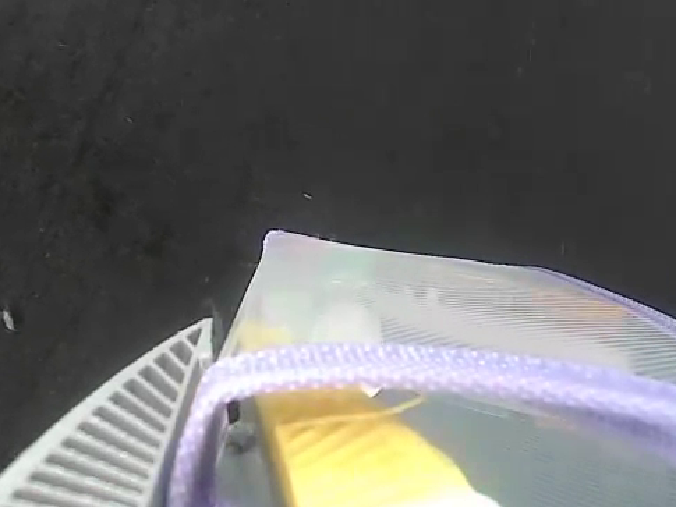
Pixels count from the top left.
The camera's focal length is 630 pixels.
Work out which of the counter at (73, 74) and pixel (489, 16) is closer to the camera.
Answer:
It looks like the counter at (73, 74) is nearer.
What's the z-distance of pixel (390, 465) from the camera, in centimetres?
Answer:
Roughly 9.2 centimetres.
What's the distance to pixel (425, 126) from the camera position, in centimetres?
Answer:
It's 30.0 centimetres away.
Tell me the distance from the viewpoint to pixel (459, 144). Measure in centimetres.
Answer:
Roughly 30.3 centimetres from the viewpoint.
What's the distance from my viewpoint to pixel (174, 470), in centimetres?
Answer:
Somewhere near 9.8 centimetres.
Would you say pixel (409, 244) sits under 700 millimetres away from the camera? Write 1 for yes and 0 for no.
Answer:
1
